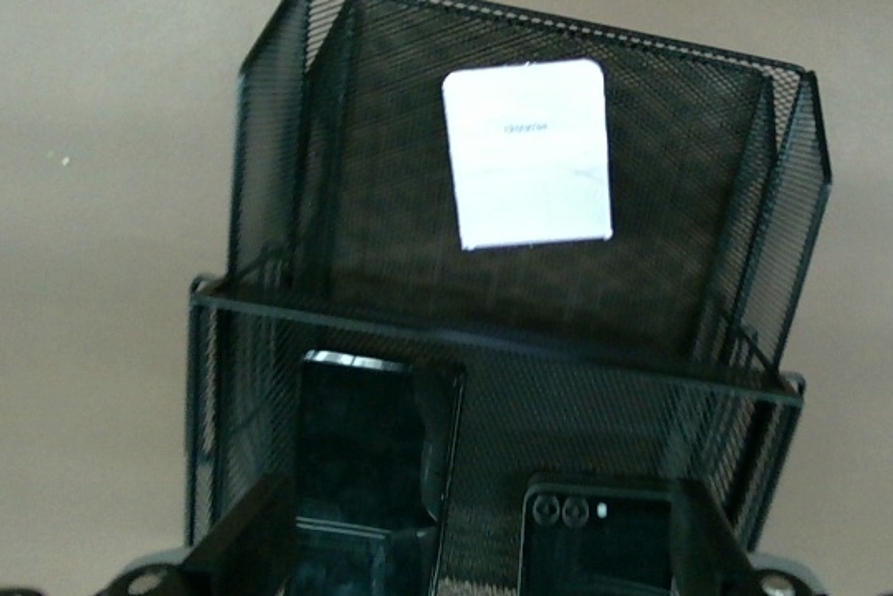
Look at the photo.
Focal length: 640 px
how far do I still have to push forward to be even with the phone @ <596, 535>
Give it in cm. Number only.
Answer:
11.5
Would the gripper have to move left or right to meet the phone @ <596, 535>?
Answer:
right
